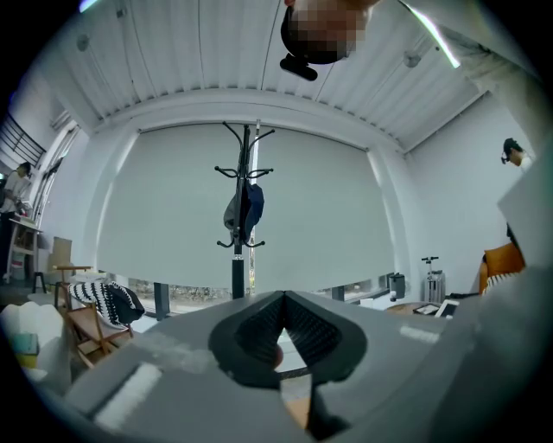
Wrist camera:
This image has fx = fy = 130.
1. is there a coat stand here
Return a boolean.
True
